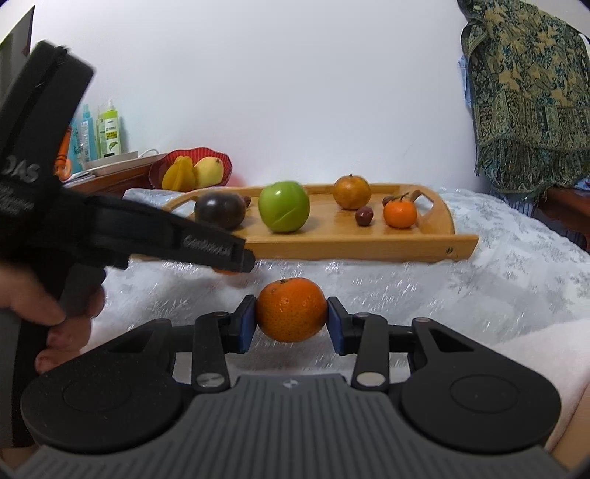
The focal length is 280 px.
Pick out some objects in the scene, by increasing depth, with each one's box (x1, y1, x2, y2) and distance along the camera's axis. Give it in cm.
- green apple: [258, 181, 310, 233], 29.0 cm
- brown round fruit: [355, 206, 374, 227], 31.1 cm
- wooden tray: [163, 184, 479, 262], 31.2 cm
- brown round fruit: [333, 175, 371, 210], 36.1 cm
- blue plastic bottle: [67, 118, 83, 174], 53.3 cm
- yellow pear: [193, 156, 224, 189], 60.7 cm
- blue plastic bottle: [80, 104, 98, 163], 60.9 cm
- green plastic bottle: [102, 98, 121, 157], 63.8 cm
- red fruit bowl: [148, 147, 232, 189], 64.7 cm
- green plastic bottle: [96, 105, 107, 158], 66.4 cm

